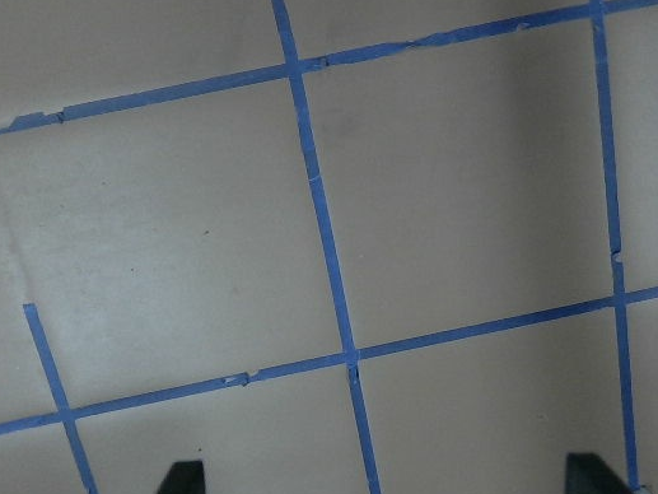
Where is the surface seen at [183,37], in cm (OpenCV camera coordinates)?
(-10.6, -15.4, 43.8)

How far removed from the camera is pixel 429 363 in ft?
1.670

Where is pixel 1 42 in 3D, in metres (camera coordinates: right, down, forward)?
(-0.237, -0.148, 0.432)

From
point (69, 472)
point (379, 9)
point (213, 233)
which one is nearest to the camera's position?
point (379, 9)

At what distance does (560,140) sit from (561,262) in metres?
0.102

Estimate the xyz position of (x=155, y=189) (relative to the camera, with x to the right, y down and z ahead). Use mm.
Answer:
(-134, -45, 461)

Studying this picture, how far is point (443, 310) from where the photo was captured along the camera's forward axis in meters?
0.499

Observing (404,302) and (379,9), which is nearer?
(379,9)

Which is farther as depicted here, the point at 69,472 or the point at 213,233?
the point at 69,472

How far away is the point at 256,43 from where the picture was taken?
442 mm

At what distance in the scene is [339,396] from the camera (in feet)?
1.674

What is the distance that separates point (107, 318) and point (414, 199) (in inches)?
10.51

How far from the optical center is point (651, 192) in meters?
0.488

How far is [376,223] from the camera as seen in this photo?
1.570ft

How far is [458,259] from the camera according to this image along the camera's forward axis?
1.606 ft

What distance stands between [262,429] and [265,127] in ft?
0.843

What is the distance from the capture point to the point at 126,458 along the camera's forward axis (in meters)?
0.509

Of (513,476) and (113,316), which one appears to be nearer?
(113,316)

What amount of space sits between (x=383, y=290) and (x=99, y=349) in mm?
239

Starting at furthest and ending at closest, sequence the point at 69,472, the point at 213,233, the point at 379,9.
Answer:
1. the point at 69,472
2. the point at 213,233
3. the point at 379,9

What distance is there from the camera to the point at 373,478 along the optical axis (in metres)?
0.531

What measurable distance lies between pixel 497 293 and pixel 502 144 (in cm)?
12.4

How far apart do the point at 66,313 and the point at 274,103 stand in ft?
0.777
